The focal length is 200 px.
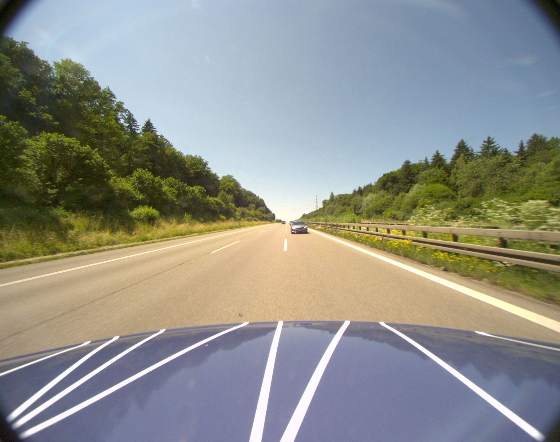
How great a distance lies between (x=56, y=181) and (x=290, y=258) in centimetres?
2018

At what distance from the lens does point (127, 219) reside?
67.5ft

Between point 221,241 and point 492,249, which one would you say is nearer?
point 492,249

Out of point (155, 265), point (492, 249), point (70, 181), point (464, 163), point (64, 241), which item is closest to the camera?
point (492, 249)

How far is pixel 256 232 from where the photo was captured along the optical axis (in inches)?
1089

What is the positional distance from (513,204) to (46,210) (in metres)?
51.3

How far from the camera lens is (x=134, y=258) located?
9658 mm

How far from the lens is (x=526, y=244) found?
402 cm

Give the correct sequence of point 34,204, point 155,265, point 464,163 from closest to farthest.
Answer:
1. point 155,265
2. point 34,204
3. point 464,163

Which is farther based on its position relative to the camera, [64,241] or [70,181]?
[70,181]

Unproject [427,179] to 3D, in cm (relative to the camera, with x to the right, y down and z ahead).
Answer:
(4668, -1408, 6292)

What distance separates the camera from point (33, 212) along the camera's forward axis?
12450mm

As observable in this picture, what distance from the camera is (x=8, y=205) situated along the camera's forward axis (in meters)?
13.7

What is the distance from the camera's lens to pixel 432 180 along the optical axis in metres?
56.0

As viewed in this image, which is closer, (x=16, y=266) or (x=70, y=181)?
(x=16, y=266)

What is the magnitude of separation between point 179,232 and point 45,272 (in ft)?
58.2

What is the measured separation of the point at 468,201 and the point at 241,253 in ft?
146

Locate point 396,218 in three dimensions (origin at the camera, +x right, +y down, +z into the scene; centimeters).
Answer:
(3442, -141, 5873)

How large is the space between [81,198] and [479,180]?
221 ft

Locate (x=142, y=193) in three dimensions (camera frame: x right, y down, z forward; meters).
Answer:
(-18.11, -3.86, 25.67)

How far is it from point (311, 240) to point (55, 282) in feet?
43.1

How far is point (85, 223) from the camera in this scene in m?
15.4

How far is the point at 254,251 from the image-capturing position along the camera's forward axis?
10678 millimetres
